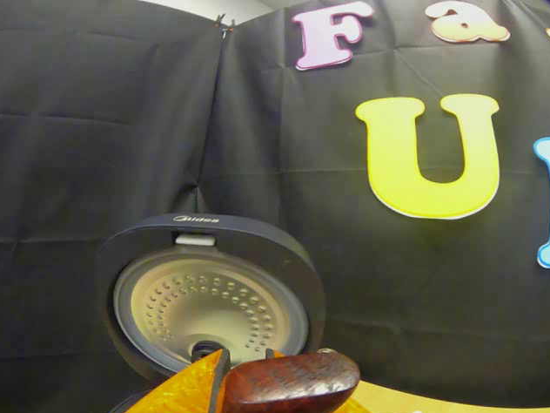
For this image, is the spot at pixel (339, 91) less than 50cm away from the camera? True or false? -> false
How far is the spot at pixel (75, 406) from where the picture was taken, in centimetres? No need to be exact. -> 55cm
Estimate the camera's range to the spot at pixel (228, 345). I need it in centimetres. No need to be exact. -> 25cm
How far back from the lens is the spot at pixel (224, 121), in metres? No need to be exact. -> 0.82m
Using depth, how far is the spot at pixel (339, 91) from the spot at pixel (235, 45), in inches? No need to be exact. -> 20in
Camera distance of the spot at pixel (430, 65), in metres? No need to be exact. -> 0.53m
